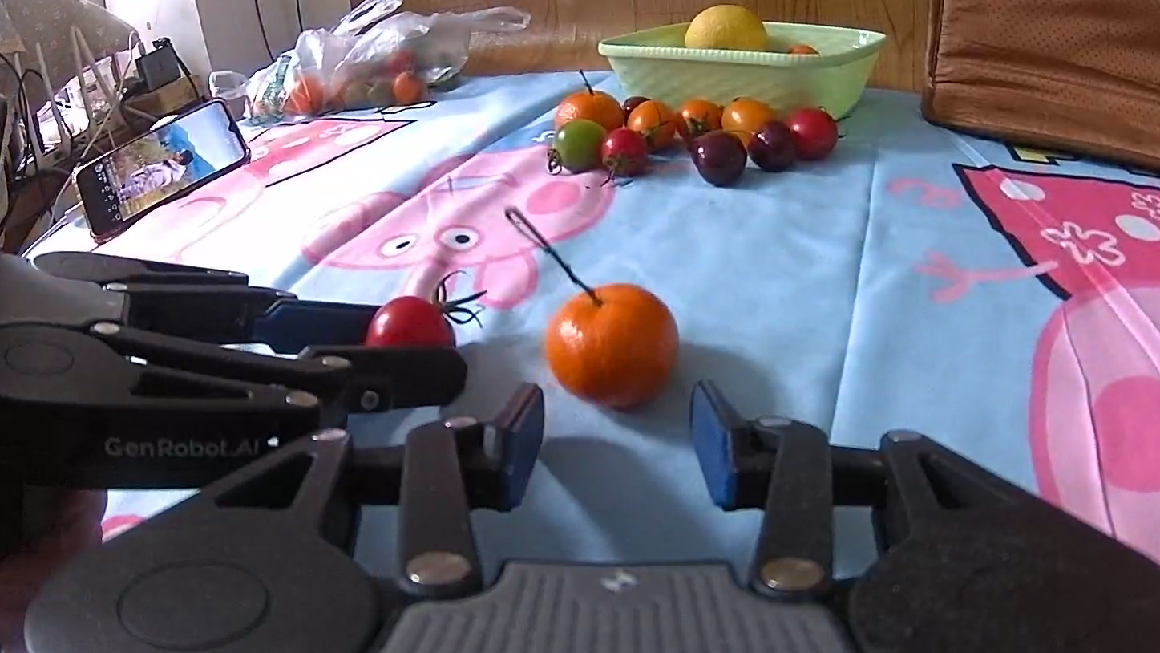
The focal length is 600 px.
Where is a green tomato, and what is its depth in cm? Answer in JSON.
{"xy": [577, 144], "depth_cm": 31.9}
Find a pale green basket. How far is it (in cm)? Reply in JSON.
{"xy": [652, 64], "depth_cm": 36.4}
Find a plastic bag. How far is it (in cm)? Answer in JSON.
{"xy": [358, 64], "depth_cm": 53.0}
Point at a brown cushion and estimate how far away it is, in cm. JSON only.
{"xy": [1093, 14], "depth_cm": 34.6}
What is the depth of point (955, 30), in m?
0.42
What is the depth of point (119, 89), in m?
0.61
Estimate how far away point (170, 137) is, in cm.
40.4
